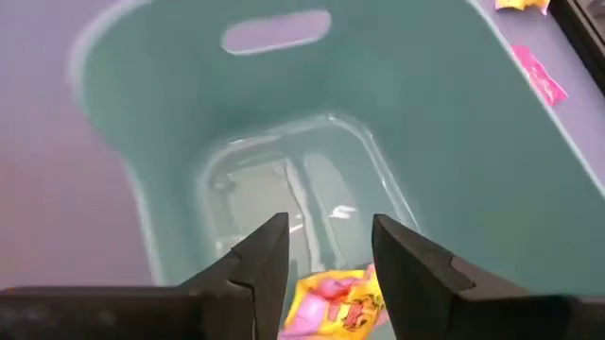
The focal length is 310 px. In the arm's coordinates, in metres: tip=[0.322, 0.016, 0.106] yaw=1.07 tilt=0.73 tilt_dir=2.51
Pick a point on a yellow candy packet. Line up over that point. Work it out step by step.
Yellow candy packet: pixel (337, 301)
Going straight down, the gripper lands at: (302, 254)
Offset right in the picture ~ 0.018 m
Offset up in the picture ~ -0.029 m
Picture right, in the arm's axes = (cos(yaw), sin(yaw)) = (cos(1.07), sin(1.07)) = (0.480, 0.877)
Picture up, in the arm's axes = (-sin(yaw), cos(yaw)) = (-0.877, 0.480)
Move = offset right * picture right + offset up * picture up = 0.018 * (0.480, 0.877) + (-0.029) * (-0.877, 0.480) = (0.034, 0.002) m
Goal = tip + move = (0.322, 0.016) + (0.034, 0.002) = (0.356, 0.018) m
Distance to move = sqrt(0.034**2 + 0.002**2) = 0.034 m
Lined up before the move (within 0.02 m)? 0.034 >= 0.02, so no
